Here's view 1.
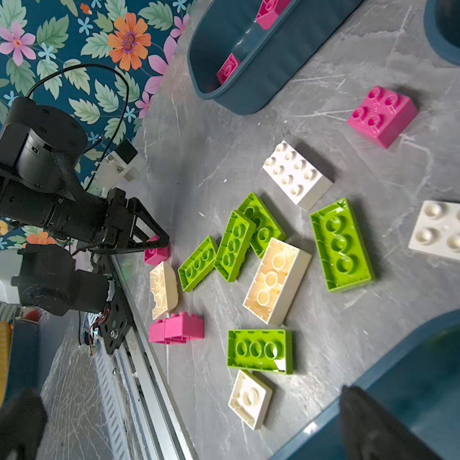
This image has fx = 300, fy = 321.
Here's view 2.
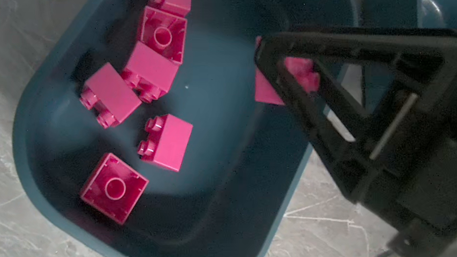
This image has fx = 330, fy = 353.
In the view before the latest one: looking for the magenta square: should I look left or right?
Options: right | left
right
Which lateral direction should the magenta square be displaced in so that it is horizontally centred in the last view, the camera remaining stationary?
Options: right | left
right
